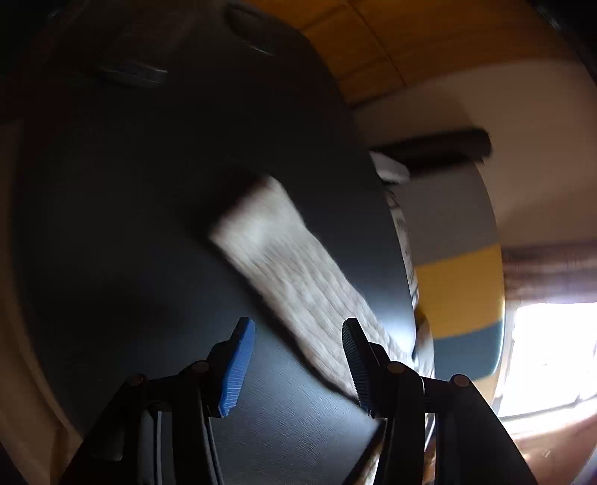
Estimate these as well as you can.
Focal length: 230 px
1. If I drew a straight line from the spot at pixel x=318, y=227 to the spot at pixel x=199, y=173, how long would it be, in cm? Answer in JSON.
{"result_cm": 14.5}
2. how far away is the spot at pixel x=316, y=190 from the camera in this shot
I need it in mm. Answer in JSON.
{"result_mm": 270}
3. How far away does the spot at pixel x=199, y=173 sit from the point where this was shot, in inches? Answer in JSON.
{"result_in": 6.1}
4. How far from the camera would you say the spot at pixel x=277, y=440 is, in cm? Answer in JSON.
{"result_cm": 16.0}
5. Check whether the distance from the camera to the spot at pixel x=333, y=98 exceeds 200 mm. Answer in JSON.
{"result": true}
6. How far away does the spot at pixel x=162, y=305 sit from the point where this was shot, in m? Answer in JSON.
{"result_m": 0.121}
